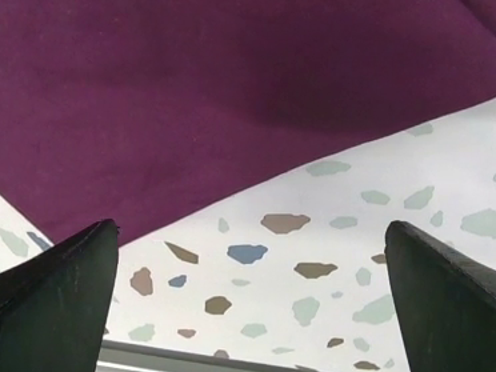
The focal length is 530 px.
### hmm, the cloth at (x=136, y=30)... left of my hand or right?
Pretty sure it's left.

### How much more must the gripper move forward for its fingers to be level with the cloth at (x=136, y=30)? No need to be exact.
Looks like 3 in.

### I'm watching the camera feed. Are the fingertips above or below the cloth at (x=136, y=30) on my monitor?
The fingertips appear below the cloth at (x=136, y=30) in the photo.

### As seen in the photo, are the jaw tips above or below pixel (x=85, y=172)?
In the photo, the jaw tips are below pixel (x=85, y=172).

